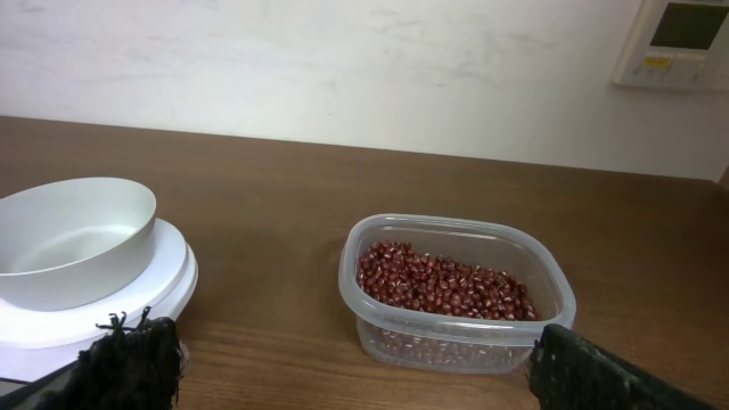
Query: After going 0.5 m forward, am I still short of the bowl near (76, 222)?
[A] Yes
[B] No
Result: B
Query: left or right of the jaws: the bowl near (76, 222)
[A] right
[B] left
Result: B
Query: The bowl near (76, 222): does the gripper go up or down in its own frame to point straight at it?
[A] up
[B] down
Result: B
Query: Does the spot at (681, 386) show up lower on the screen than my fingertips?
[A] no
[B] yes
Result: B
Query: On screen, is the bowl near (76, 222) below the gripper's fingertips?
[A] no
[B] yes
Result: A
